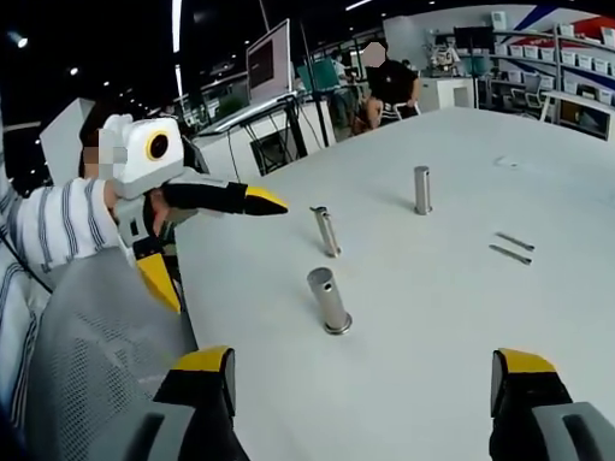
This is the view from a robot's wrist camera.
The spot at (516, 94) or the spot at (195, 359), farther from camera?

Farther: the spot at (516, 94)

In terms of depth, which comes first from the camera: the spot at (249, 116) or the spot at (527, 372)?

the spot at (527, 372)

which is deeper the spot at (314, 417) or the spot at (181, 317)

The spot at (181, 317) is more distant.

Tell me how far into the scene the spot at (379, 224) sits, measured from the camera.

32.6 cm, roughly.

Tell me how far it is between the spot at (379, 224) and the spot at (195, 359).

Looks like 28.1 cm.

